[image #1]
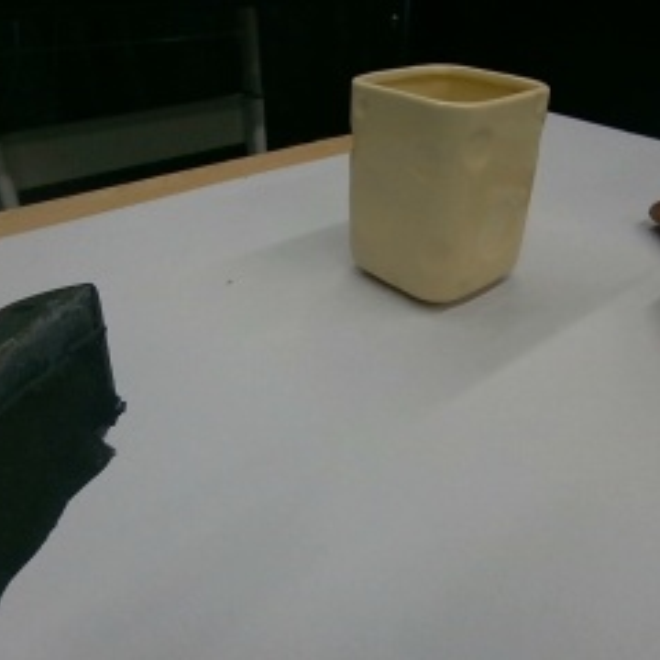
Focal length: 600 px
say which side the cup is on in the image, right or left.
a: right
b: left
a
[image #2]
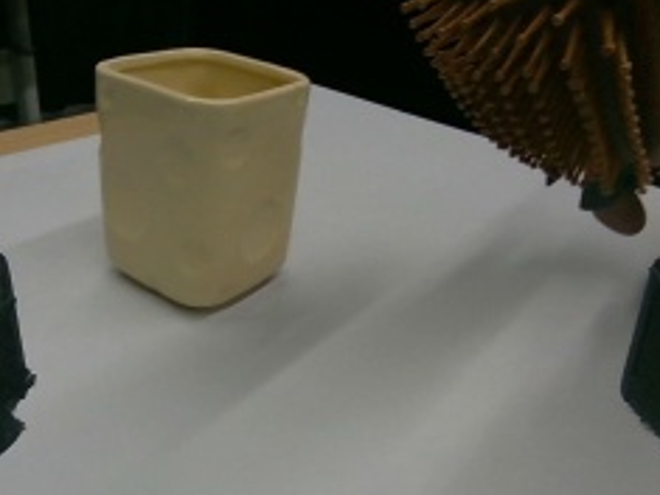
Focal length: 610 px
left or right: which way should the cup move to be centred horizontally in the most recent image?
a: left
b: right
b
